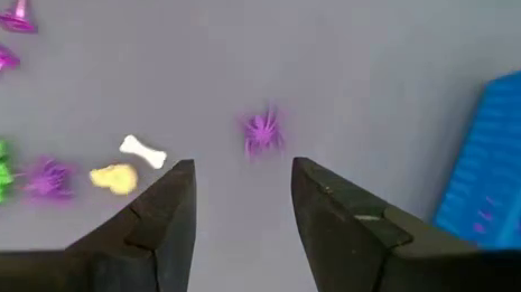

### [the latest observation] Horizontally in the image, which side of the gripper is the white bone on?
Left.

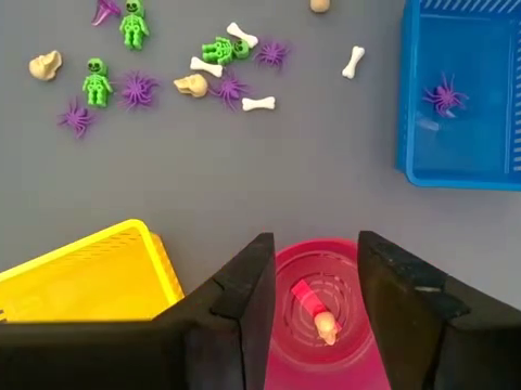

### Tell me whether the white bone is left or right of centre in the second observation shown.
Right.

